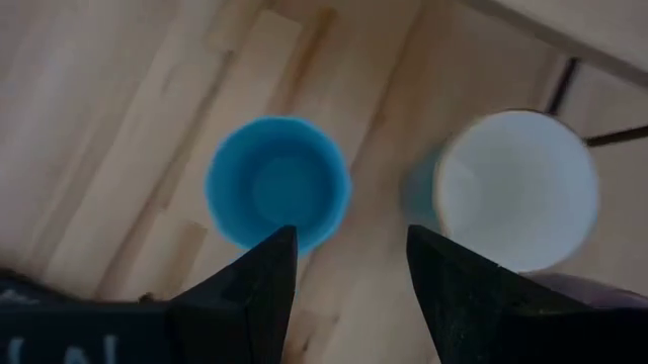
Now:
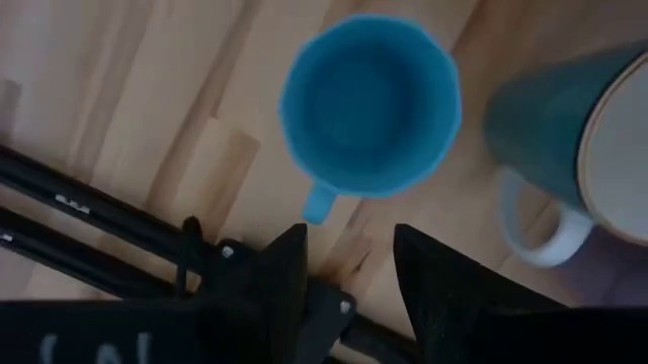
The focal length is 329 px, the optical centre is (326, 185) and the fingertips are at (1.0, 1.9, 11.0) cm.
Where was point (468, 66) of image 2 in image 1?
[377, 155]
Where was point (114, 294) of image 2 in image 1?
out of view
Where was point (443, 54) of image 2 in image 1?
[331, 140]
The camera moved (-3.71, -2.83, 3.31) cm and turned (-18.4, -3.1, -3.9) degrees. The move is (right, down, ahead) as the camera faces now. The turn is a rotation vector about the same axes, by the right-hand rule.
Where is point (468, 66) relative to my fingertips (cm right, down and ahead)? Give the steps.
Match in image 1: (377, 155)
Lens distortion: small
Corrected for the turn = (377, 155) rotated by (18.4, 3.1, 3.9) degrees = (407, 45)
Shift in x = 407 - 468 = -61 px
Pixels from centre = 407 - 326 = 81 px
Depth = (focal length * move right - pixels from centre * move ahead) / shift = (329 * (-3.71) - 81 * 3.31) / (-61) = (-1220.59 - 268.11) / (-61) = -1488.7 / (-61) = 24.4 cm
Right of the camera ≈ 10.6 cm
Down from the camera ≈ -9.0 cm
From the fingertips = (right, down, depth) - fingertips = (10.6, -9.0, 24.4) - (1.0, 1.9, 11.0) = (9.6, -10.9, 13.4) cm
Is that point where the fingertips would close? no
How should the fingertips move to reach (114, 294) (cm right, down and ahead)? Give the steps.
Match in image 1: out of view, so can't triangulate
Estimated depth ≈ 27.4 cm
Right of the camera ≈ -17.8 cm
Down from the camera ≈ 9.2 cm
From the fingertips = (right, down, depth) - fingertips = (-17.8, 9.2, 27.4) - (1.0, 1.9, 11.0) = (-18.8, 7.3, 16.4) cm
Is that point where the fingertips would close? no
